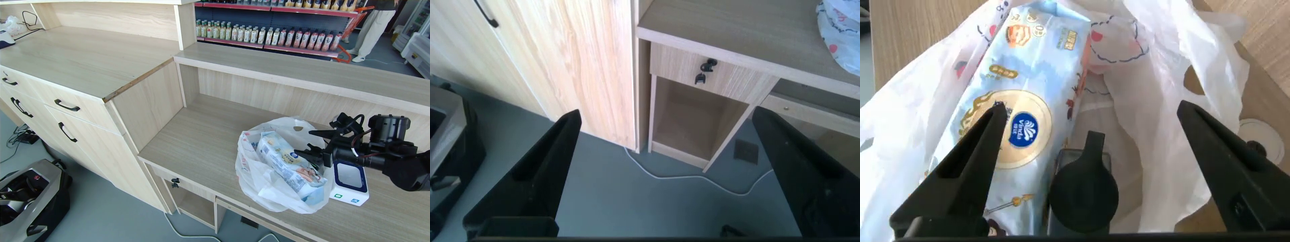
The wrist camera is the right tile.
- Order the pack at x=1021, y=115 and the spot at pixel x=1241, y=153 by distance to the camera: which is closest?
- The spot at pixel x=1241, y=153, by the look of it.
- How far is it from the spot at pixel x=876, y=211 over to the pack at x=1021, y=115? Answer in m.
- That's roughly 0.111 m.
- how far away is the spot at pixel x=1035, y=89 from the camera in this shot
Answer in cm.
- 16.1 cm.
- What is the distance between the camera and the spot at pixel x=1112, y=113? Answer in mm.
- Roughly 257 mm.
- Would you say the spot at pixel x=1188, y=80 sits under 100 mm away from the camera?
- Nope.
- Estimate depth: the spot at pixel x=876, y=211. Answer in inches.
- It's about 5.5 in away.
